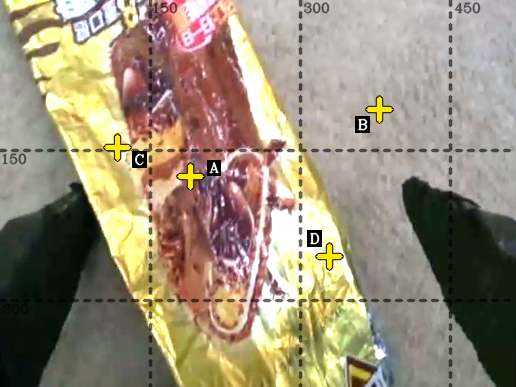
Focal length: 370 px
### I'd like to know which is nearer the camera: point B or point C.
point C

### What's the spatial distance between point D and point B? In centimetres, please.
6.0 centimetres

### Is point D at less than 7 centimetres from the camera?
no

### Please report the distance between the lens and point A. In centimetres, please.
11.0 centimetres

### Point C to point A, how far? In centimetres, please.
2.3 centimetres

